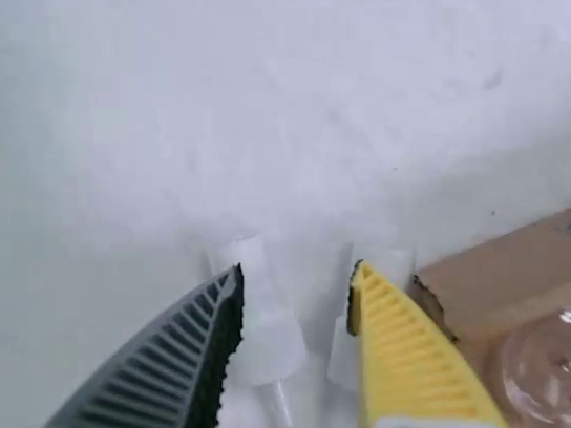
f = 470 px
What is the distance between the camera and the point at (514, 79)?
Approximately 147 mm.
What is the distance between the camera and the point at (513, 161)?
Approximately 147 mm.
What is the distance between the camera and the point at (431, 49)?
Approximately 150 mm.
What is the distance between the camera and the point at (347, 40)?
Approximately 152 mm.
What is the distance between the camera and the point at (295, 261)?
Approximately 154 mm.
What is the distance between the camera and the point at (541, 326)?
Approximately 135 mm.
